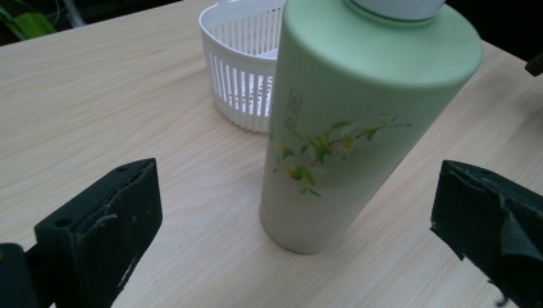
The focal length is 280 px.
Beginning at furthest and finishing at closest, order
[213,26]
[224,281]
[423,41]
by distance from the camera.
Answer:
[213,26] > [224,281] > [423,41]

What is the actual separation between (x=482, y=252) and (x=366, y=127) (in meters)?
0.055

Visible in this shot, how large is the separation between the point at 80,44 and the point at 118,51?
0.057 metres

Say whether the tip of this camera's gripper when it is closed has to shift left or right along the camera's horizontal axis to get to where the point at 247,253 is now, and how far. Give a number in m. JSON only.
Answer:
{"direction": "left", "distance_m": 0.029}

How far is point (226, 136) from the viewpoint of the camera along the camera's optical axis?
0.304 m

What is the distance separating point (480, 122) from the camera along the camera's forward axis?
345mm

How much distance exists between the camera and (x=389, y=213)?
10.31 inches

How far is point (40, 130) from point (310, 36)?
0.320 m

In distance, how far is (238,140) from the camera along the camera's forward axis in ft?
0.990

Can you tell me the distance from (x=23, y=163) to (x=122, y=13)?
64.74 inches

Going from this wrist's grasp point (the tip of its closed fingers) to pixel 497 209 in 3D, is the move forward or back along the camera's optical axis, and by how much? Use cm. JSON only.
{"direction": "back", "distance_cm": 4.5}

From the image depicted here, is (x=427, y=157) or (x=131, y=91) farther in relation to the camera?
(x=131, y=91)

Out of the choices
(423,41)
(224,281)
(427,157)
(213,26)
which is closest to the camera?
(423,41)

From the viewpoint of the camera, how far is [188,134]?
302mm

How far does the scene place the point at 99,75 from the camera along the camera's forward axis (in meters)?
0.347

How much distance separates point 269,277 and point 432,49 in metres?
0.191

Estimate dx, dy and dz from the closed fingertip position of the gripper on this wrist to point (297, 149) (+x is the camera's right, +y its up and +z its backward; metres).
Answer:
(0.003, 0.010, -0.024)

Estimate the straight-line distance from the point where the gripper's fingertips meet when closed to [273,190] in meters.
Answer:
0.075

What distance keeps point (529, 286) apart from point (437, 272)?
0.203 m

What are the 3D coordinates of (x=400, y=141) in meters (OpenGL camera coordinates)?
(0.055, 0.005, -0.119)

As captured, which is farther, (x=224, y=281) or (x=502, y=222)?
(x=224, y=281)

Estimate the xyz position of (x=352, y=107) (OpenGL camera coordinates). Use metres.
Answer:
(0.030, 0.018, -0.104)

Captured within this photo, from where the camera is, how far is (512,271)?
0.064 m

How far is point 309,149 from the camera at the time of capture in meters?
0.133

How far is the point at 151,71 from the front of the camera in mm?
360

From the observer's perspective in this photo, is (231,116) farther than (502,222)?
Yes

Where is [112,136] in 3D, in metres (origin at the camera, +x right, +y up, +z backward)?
(-0.169, 0.018, -0.292)
